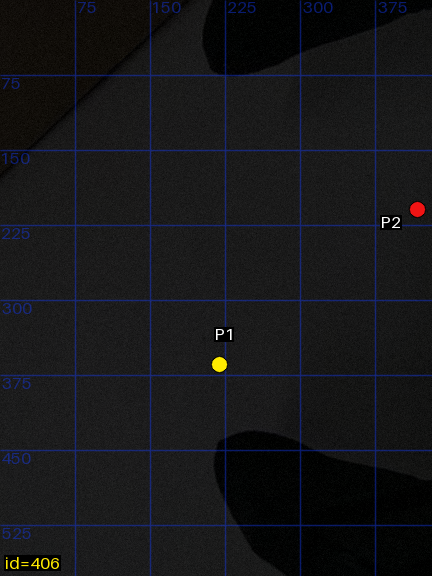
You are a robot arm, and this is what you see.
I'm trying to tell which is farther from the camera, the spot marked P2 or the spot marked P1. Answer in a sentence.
Of the pair the spot marked P2 and the spot marked P1, the one farther out is the spot marked P1.
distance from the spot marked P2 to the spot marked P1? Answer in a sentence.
The spot marked P1 lies at a distance from the spot marked P2 of about 5.6 centimetres.
